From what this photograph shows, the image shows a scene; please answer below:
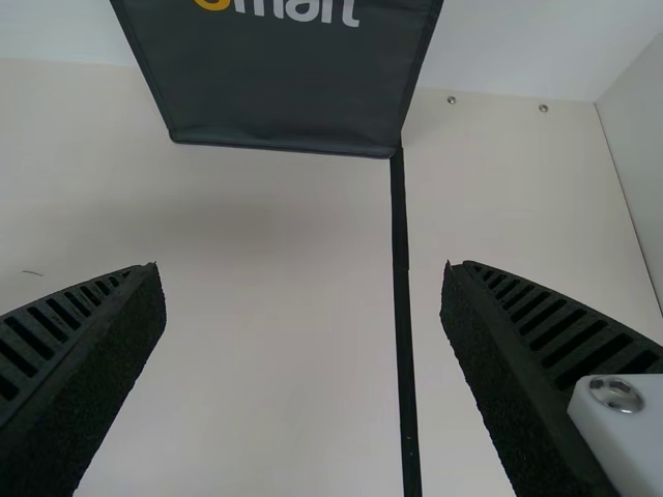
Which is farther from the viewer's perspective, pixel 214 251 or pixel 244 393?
pixel 214 251

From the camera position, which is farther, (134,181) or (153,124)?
(153,124)

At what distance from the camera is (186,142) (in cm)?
52.6

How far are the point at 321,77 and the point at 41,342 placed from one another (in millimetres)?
404

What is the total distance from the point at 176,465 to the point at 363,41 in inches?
17.09

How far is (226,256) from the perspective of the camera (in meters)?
0.47

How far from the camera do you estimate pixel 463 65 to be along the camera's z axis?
566 mm

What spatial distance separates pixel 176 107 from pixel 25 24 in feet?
0.84

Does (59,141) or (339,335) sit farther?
(59,141)

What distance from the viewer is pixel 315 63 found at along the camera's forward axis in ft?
1.35

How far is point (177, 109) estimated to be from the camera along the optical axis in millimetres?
482

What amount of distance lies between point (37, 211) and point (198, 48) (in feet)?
0.90

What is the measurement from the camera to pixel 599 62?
0.55 meters

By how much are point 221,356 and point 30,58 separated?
1.704 feet

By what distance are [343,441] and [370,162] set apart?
0.34m

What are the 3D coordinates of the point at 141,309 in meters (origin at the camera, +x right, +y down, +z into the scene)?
(-0.047, 0.015, 0.101)

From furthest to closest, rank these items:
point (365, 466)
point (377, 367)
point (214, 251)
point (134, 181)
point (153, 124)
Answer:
1. point (153, 124)
2. point (134, 181)
3. point (214, 251)
4. point (377, 367)
5. point (365, 466)

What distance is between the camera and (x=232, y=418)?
0.39m

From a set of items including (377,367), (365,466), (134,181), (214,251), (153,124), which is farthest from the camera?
(153,124)

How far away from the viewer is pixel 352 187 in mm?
517

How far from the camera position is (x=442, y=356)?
1.421ft

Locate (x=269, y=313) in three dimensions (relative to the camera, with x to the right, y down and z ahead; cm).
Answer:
(-6.7, 7.0, 44.0)

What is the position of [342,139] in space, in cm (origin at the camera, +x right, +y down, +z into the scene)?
(1.3, -13.9, 51.8)
